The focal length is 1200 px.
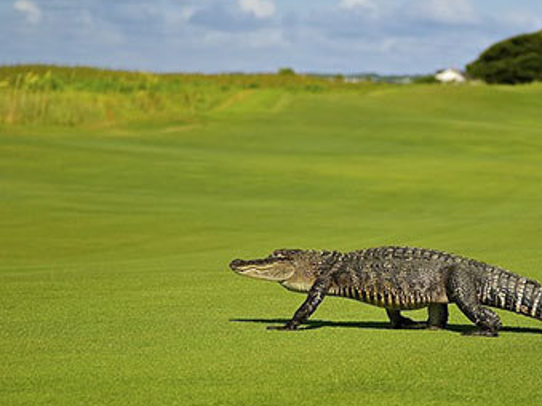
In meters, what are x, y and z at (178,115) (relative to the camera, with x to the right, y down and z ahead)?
(-4.00, -3.79, 52.96)

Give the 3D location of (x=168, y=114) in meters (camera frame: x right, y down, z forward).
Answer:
(-4.47, -3.91, 53.64)

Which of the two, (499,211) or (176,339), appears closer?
(176,339)

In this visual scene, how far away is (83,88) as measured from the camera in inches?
2579

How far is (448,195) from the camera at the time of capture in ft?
87.4

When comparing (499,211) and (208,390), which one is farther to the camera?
(499,211)

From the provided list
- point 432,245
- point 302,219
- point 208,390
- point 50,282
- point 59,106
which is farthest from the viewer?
point 59,106

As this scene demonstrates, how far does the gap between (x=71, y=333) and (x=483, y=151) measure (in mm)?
34189

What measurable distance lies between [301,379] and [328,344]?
152 cm

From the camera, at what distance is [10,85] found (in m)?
51.5

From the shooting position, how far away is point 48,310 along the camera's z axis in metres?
10.9

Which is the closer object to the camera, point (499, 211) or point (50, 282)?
point (50, 282)

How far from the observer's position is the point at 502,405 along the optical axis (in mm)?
6503

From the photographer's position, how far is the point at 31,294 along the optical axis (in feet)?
40.1

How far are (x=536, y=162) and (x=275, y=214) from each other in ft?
53.9

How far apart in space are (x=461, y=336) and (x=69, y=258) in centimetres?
876

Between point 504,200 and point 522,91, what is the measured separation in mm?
45125

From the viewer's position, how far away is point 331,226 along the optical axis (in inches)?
816

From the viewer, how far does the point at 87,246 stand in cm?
1797

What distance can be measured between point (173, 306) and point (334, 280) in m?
2.18

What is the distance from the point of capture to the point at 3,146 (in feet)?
110

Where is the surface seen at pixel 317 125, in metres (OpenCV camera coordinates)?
(2.00, -3.34, 51.62)

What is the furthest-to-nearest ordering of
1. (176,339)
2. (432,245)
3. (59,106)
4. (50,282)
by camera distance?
(59,106) > (432,245) > (50,282) > (176,339)
